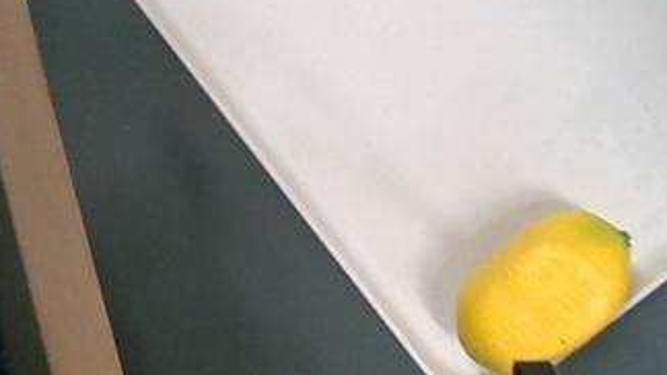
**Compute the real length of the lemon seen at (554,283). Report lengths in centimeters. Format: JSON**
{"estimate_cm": 8.2}

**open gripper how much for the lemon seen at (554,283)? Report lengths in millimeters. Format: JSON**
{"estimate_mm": 49}

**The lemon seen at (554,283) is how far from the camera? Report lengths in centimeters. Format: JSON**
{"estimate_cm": 32.3}

